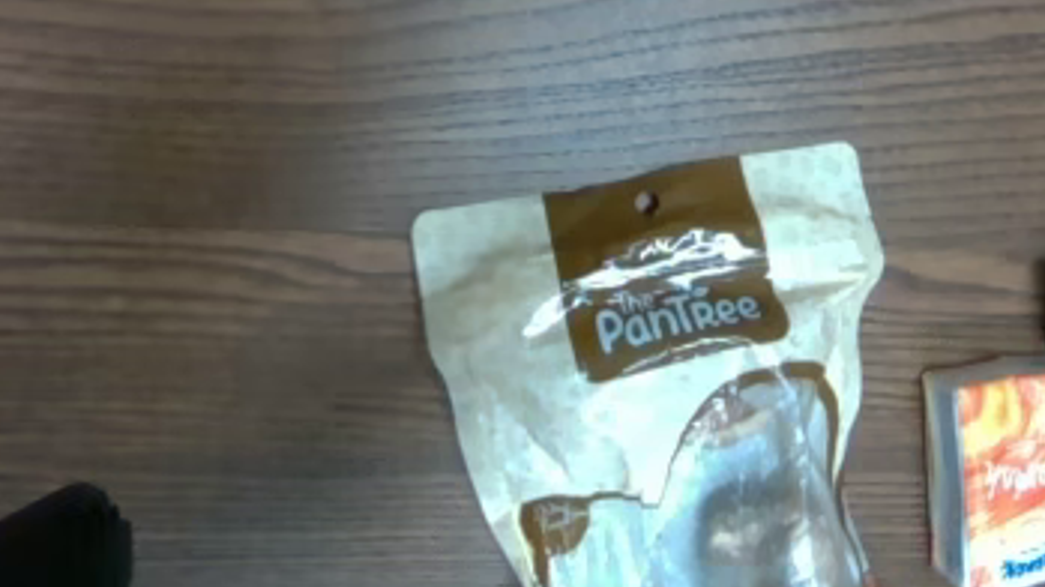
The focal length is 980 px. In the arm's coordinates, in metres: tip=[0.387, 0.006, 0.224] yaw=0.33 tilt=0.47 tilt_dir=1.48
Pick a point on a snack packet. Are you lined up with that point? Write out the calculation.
Snack packet: at (639, 300)
Spot straight below the gripper: (483, 280)
Gap right in the image: about 0.049 m
Gap up in the image: about -0.006 m
Image right, in the arm's axes = (cos(yaw), sin(yaw)) = (cos(0.33), sin(0.33)) = (0.946, 0.324)
Image up, in the arm's axes = (-sin(yaw), cos(yaw)) = (-0.324, 0.946)
Move = gap right * image right + gap up * image up = 0.049 * (0.946, 0.324) + (-0.006) * (-0.324, 0.946) = (0.048, 0.010) m
New position = tip + move = (0.387, 0.006) + (0.048, 0.010) = (0.435, 0.016) m
Distance to move = sqrt(0.048^2 + 0.010^2) = 0.049 m
Lined up (within 0.02 m)? 0.049 >= 0.02, so no
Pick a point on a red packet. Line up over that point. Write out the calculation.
Red packet: at (1013, 423)
Spot straight below the gripper: (483, 280)
Gap right in the image: about 0.180 m
Gap up in the image: about -0.050 m
Image right, in the arm's axes = (cos(yaw), sin(yaw)) = (cos(0.33), sin(0.33)) = (0.946, 0.324)
Image up, in the arm's axes = (-sin(yaw), cos(yaw)) = (-0.324, 0.946)
Move = gap right * image right + gap up * image up = 0.180 * (0.946, 0.324) + (-0.050) * (-0.324, 0.946) = (0.186, 0.011) m
New position = tip + move = (0.387, 0.006) + (0.186, 0.011) = (0.573, 0.017) m
Distance to move = sqrt(0.186^2 + 0.011^2) = 0.186 m
Lined up already (within 0.02 m)? 0.186 >= 0.02, so no
